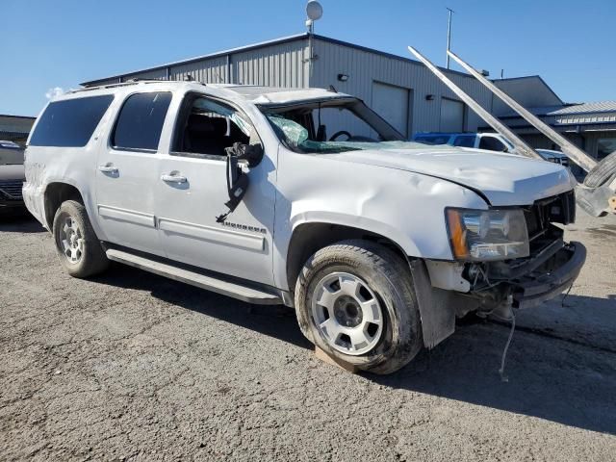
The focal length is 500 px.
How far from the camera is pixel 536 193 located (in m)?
2.99

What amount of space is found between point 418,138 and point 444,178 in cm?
1433

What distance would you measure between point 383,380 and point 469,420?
23.8 inches

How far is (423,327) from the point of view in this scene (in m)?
2.90

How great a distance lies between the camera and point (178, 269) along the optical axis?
4160mm

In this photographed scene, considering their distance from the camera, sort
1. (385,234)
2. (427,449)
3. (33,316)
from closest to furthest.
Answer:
1. (427,449)
2. (385,234)
3. (33,316)

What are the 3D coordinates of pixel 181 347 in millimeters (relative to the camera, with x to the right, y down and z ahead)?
(-922, 852, 3619)

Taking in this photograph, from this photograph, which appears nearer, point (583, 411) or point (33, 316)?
point (583, 411)

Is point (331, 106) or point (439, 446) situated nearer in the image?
point (439, 446)

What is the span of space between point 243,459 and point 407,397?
1101mm

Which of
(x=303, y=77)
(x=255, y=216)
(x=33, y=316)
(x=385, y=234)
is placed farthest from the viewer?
(x=303, y=77)

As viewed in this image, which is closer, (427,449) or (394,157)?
(427,449)

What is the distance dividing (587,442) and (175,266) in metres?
3.17

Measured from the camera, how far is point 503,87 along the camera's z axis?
27438mm

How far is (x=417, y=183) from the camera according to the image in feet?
9.30

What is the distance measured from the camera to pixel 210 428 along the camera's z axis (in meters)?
2.62

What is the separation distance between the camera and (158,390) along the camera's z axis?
118 inches

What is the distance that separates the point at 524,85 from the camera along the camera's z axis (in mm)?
27672

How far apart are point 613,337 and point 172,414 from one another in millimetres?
3389

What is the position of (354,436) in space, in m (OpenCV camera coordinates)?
(0.24, 1.06, 2.57)

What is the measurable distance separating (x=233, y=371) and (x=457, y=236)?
168cm

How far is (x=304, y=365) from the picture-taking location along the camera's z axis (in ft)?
11.1

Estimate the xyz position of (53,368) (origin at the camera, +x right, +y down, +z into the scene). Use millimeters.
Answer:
(-1686, 908, 3291)
